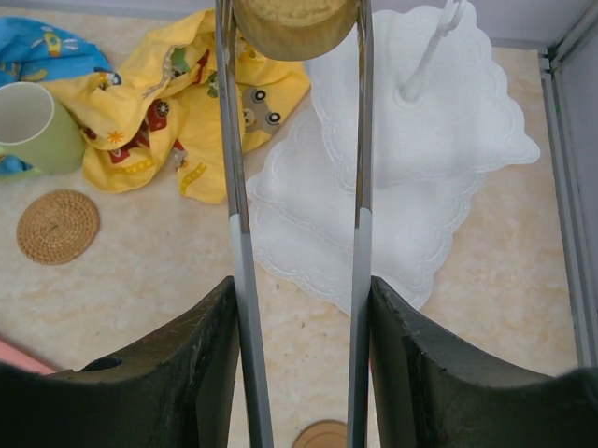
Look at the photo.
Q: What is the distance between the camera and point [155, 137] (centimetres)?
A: Somewhere near 53.3 cm.
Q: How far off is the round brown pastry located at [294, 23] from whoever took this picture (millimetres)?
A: Approximately 184 mm.
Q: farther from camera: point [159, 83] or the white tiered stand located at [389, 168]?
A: I think point [159, 83].
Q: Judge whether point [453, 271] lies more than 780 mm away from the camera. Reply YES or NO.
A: NO
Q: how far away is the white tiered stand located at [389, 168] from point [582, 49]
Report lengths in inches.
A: Best guess: 21.9 in.
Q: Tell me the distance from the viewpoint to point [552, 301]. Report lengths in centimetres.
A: About 50.2 cm.
